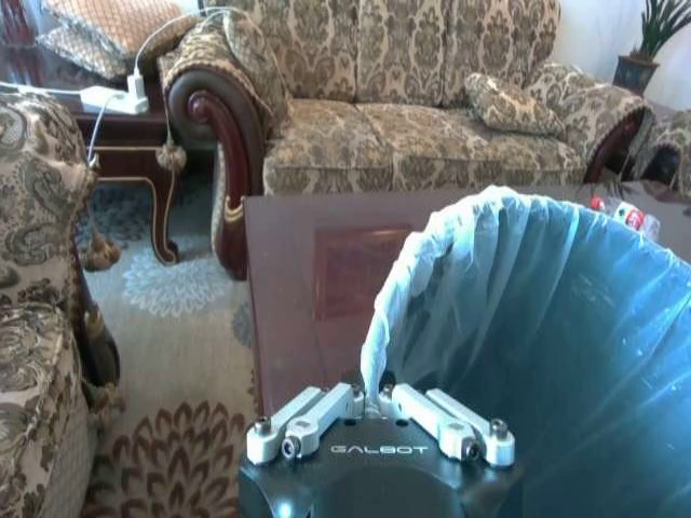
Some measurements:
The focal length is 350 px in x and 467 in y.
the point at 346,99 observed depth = 6.1 ft
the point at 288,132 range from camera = 4.6 ft
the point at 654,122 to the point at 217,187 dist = 7.0 ft
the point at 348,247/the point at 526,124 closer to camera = The point at 348,247
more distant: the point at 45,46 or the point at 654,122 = The point at 654,122
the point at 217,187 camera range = 4.4 ft
